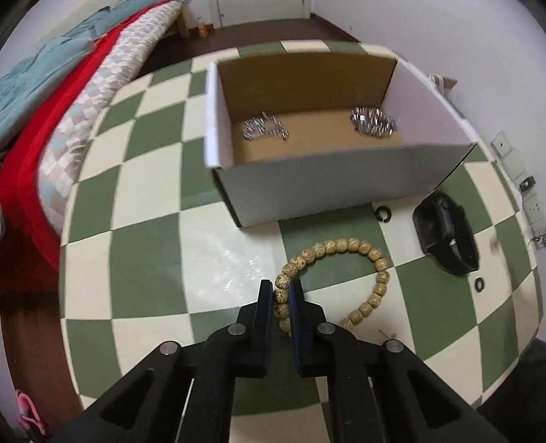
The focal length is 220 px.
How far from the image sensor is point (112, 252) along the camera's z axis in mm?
151

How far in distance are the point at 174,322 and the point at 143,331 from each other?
29mm

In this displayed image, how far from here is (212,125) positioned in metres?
0.102

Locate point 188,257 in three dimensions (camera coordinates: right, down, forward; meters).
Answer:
(-0.060, 0.025, 0.148)

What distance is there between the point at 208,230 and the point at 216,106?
0.085 meters

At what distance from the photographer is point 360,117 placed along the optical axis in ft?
0.622

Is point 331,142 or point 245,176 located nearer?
point 245,176

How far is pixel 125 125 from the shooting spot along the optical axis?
21.7 centimetres

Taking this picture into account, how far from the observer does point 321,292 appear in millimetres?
135

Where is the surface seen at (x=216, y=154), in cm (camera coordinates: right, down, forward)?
(-2.5, -3.0, 9.4)

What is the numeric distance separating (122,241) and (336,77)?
237mm

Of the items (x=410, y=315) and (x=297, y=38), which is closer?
(x=410, y=315)

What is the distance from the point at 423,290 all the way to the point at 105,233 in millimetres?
267

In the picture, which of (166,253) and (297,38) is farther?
(297,38)

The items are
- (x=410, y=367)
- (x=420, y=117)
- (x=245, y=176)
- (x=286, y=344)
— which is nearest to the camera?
(x=410, y=367)

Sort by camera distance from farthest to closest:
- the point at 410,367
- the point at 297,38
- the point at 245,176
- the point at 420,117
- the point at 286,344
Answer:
the point at 297,38 → the point at 420,117 → the point at 286,344 → the point at 245,176 → the point at 410,367

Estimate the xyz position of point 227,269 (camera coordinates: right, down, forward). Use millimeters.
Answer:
(-31, 32, 144)

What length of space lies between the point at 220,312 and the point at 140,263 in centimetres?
7.5

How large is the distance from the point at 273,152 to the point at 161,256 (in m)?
0.122

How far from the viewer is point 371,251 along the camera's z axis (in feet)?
0.453

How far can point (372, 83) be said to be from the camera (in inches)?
6.81

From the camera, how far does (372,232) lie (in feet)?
0.489

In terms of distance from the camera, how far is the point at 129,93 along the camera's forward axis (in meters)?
0.254
